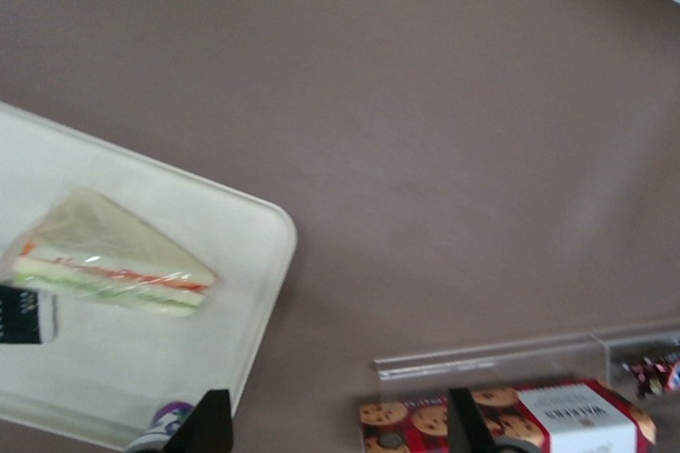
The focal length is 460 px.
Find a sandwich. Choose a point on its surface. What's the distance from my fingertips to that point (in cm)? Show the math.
Where the fingertips would meet: pixel (342, 400), depth ≈ 15.5 cm
Sandwich: pixel (90, 250), depth ≈ 41.1 cm
Ahead = object depth - fingertip depth = 41.1 - 15.5 = 25.6 cm
Right of the fingertips ≈ -24.7 cm
Down from the fingertips ≈ -4.8 cm
Total distance = √(ahead² + right² + down²) = √(25.6² + (-24.7)² + (-4.8)²) = 35.9 cm
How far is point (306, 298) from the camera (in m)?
0.44
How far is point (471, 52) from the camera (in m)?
0.43
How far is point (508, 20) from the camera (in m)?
0.44
